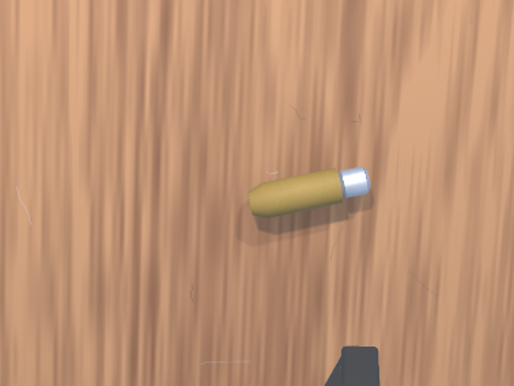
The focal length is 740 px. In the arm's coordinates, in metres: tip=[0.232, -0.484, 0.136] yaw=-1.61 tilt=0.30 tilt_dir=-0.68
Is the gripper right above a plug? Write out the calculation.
Plug: at (307, 192)
Spot straight below the gripper: (316, 187)
Offset right in the picture ≈ -0.004 m
Offset up in the picture ≈ -0.002 m
Picture right, in the arm's axes = (cos(yaw), sin(yaw)) = (cos(-1.61), sin(-1.61)) = (-0.039, -0.999)
Picture up, in the arm's axes = (-sin(yaw), cos(yaw)) = (0.999, -0.039)
Move = offset right × picture right + offset up × picture up = -0.004 × (-0.039, -0.999) + (-0.002) × (0.999, -0.039) = (-0.002, 0.004) m
Goal = tip + move = (0.232, -0.484) + (-0.002, 0.004) = (0.230, -0.480) m
Length of the move = √((-0.002)² + 0.004²) = 0.004 m
Lined up (within 0.02 m)? 0.004 < 0.02, so yes
